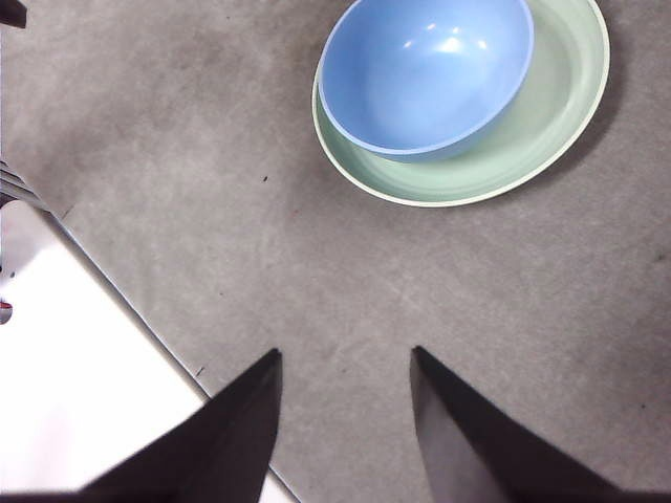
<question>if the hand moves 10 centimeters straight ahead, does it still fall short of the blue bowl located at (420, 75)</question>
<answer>Yes</answer>
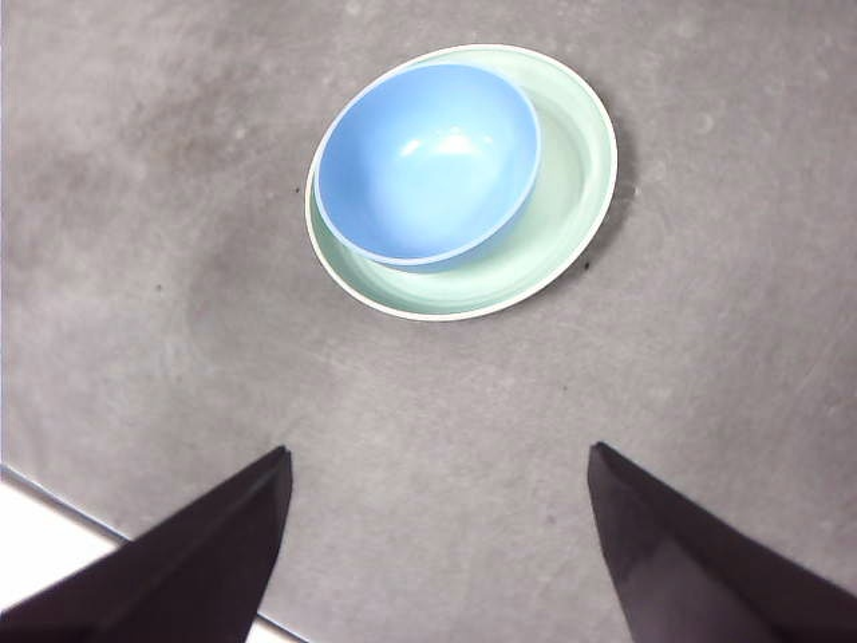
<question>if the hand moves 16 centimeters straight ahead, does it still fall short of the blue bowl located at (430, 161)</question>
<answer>Yes</answer>
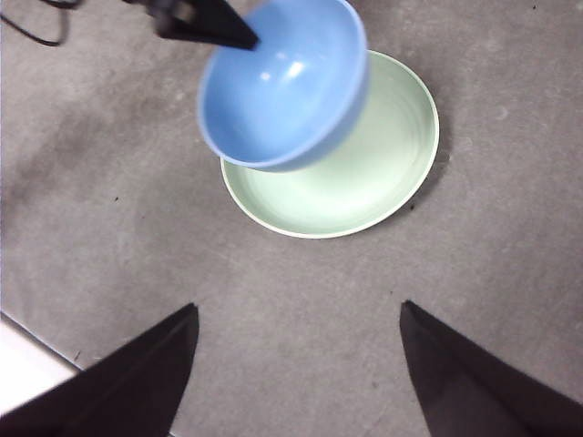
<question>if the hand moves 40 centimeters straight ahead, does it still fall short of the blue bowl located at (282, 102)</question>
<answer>No</answer>
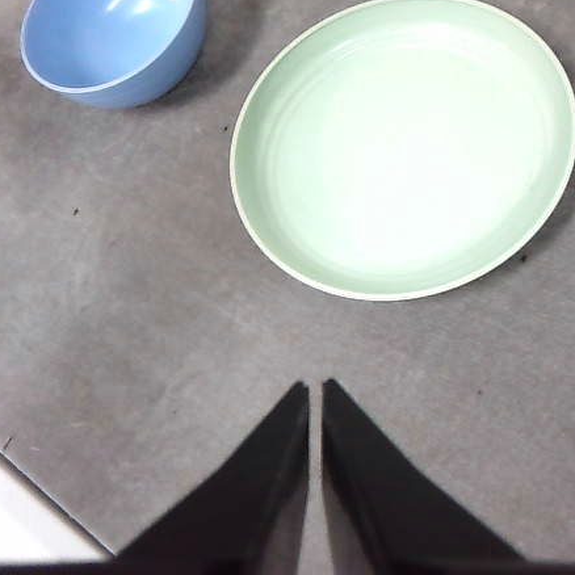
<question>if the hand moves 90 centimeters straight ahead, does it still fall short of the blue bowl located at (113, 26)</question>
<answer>No</answer>
